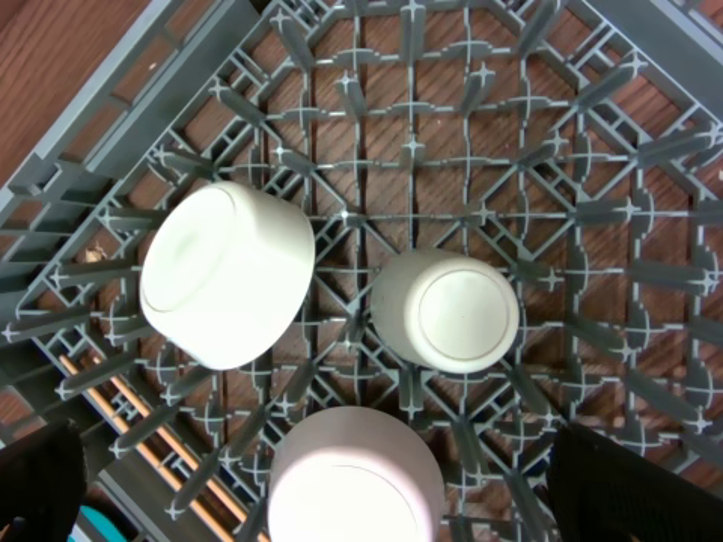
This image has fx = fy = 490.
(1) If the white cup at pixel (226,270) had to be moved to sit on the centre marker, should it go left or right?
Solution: right
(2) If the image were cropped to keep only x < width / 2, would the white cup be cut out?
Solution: no
